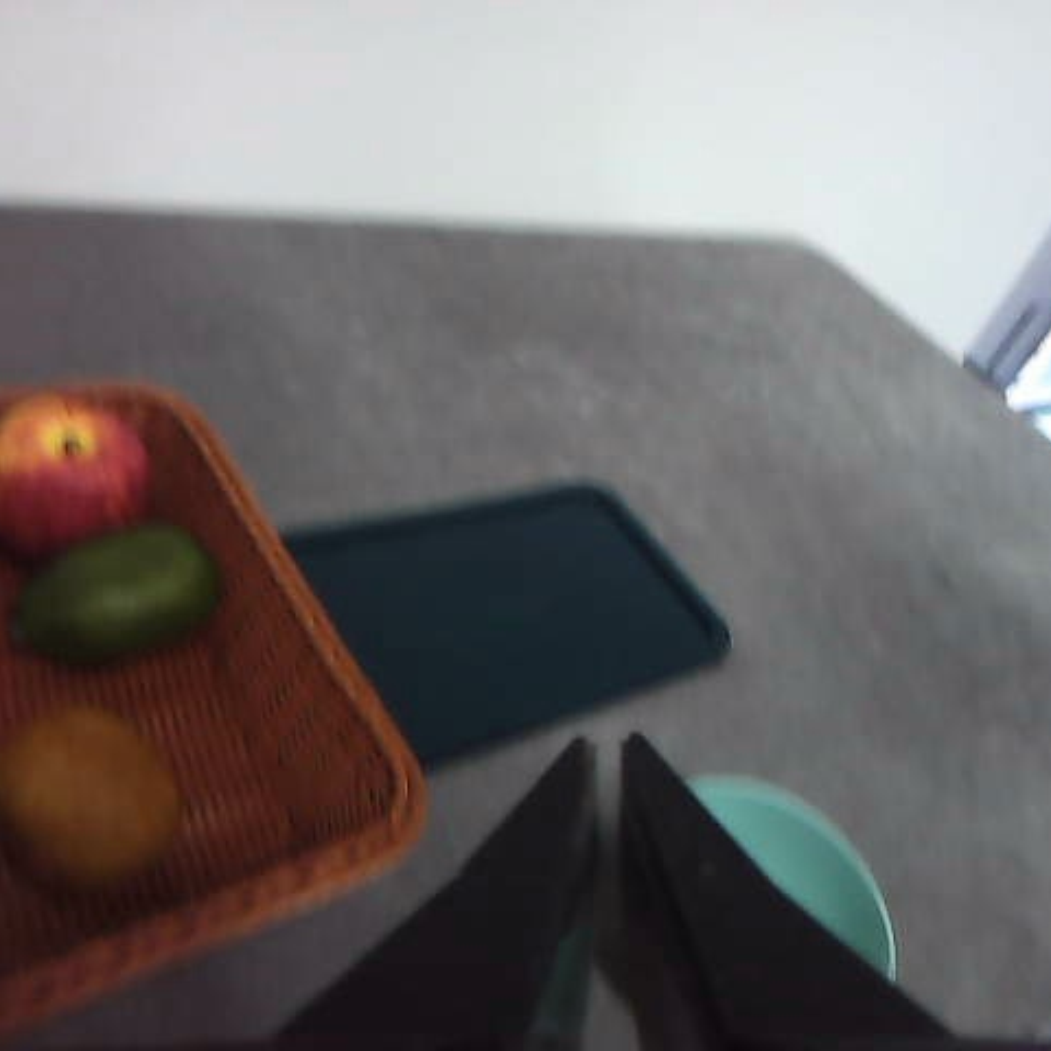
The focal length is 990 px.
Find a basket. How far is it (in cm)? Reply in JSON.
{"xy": [333, 721], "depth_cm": 41.2}
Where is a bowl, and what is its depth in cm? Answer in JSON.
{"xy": [802, 863], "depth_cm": 47.3}
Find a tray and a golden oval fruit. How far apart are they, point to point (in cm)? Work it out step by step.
Tray: at (484, 616), depth ≈ 55.9 cm
Golden oval fruit: at (84, 795), depth ≈ 35.0 cm
Offset in the image plane ≈ 12.2 cm
Depth offset = 55.9 - 35.0 = 20.9 cm
Distance = sqrt(offset in the image plane^2 + depth offset^2) = sqrt(12.2^2 + 20.9^2) = 24.2 cm
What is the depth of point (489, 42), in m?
0.825
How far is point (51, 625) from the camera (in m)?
0.406
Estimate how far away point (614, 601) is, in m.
0.608
